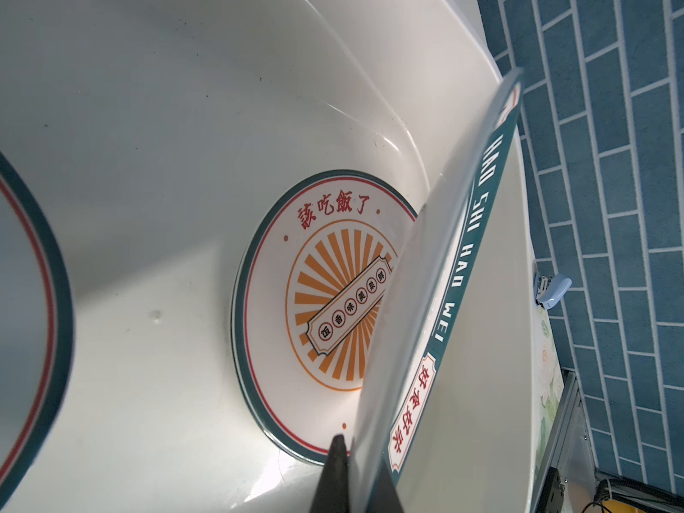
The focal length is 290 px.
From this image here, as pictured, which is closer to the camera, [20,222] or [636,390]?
[20,222]

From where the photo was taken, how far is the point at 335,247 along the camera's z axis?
0.200 metres

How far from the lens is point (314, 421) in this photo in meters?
0.172

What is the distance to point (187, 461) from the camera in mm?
140

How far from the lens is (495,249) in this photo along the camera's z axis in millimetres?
232

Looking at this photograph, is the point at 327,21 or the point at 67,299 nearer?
the point at 67,299

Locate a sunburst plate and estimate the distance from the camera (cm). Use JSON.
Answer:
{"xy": [322, 302], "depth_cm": 19.0}

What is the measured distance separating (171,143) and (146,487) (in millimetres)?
153

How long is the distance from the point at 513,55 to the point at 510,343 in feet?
1.518

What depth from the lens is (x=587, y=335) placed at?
54.3cm

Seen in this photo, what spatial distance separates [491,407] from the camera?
218 mm

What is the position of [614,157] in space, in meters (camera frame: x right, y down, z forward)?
(0.409, -0.137, 0.429)

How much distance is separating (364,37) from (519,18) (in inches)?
16.88

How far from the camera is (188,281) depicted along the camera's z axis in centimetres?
15.0

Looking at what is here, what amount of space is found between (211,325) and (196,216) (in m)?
0.054

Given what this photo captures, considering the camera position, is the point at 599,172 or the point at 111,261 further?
the point at 599,172

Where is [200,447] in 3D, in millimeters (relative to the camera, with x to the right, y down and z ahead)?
(-73, 92, 144)

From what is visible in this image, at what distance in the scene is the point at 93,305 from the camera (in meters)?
0.125

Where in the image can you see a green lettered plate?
[454, 284]
